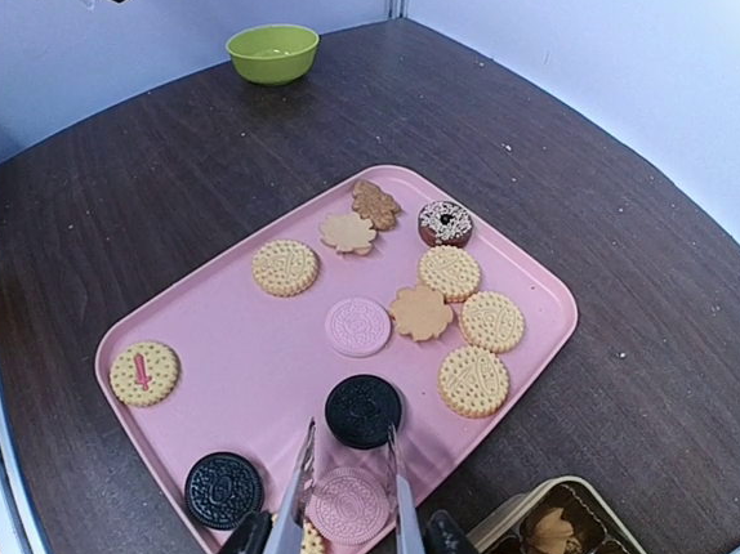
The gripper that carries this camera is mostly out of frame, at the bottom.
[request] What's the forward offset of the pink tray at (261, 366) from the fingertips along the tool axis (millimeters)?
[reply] 176 mm
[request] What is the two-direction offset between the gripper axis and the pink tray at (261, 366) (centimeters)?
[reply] 5 cm to the left; 7 cm down
